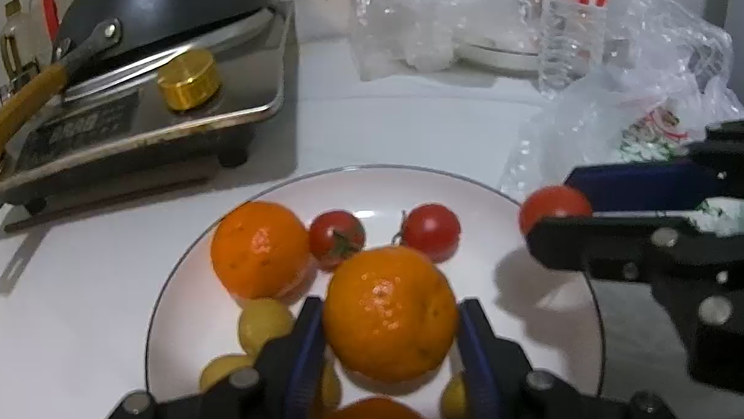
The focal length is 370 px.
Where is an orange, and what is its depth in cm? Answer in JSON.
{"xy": [389, 313], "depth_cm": 9.9}
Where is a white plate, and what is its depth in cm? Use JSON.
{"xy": [549, 310], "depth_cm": 14.2}
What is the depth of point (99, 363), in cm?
13.7
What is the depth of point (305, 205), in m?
0.19
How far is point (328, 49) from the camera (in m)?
0.52
